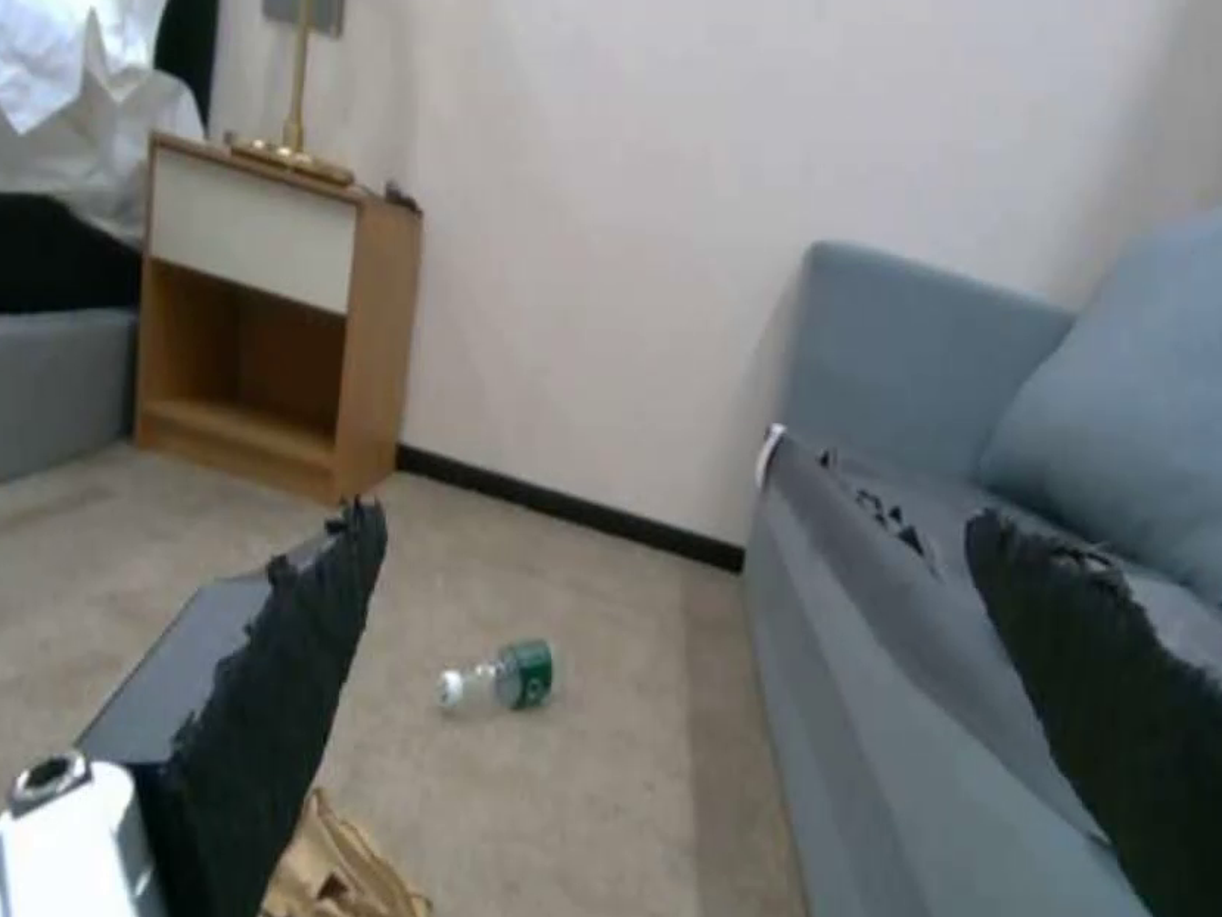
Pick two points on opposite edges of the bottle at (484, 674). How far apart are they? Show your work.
Physical size ≈ 15.1 cm
Opposite edges: (440, 676), (554, 673)
Size in pixels = √((554 - 440)² + (676 - 673)²) = 114 px
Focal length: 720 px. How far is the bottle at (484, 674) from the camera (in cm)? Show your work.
Distance from the camera = focal length × physical size / size in pixels = 720 × 15.1 / 114 = 95.4 cm
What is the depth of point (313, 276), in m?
1.28
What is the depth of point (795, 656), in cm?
87.6
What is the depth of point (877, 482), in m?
0.90
